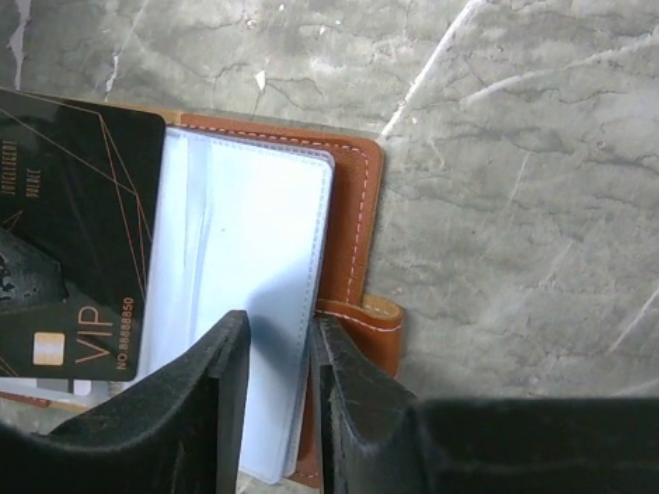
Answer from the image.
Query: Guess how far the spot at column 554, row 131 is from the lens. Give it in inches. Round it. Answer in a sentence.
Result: The image puts the spot at column 554, row 131 at a depth of 5 inches.
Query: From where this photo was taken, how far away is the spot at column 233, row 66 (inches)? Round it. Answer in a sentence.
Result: The spot at column 233, row 66 is at a depth of 6 inches.
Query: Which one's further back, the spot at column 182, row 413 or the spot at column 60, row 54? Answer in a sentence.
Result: From the camera's viewpoint, the farther of the spot at column 182, row 413 and the spot at column 60, row 54 is the spot at column 60, row 54.
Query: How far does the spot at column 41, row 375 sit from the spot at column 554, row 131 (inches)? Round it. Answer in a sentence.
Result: The spot at column 41, row 375 lies at a distance from the spot at column 554, row 131 of about 6 inches.
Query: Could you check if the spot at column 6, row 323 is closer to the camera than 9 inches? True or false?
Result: true
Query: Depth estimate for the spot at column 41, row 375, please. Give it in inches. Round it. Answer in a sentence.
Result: In camera coordinates, the spot at column 41, row 375 has a depth of 6 inches.
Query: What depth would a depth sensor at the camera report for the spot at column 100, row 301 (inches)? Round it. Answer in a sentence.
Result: As far as I can tell, the spot at column 100, row 301 is 6 inches from the camera.
